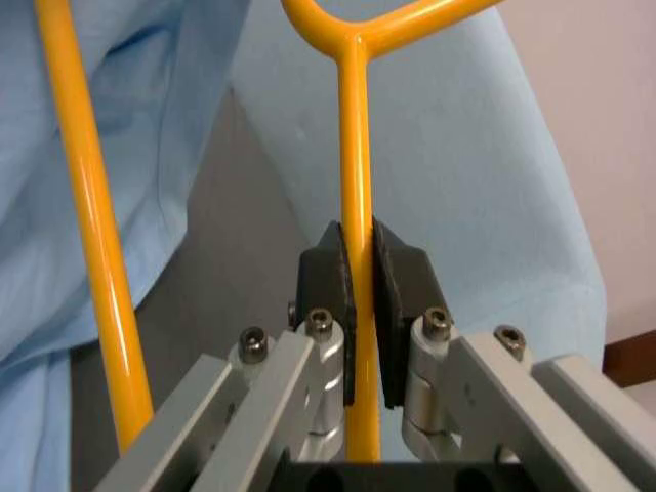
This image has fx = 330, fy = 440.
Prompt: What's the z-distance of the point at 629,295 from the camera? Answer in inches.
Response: That's 22.1 inches.

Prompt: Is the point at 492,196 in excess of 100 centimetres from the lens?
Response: No

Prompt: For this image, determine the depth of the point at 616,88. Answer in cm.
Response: 49.8 centimetres or so.

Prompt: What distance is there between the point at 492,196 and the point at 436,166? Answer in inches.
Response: Looks like 3.3 inches.

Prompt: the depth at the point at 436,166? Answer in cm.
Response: That's 48.3 centimetres.

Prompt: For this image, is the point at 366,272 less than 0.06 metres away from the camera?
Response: No

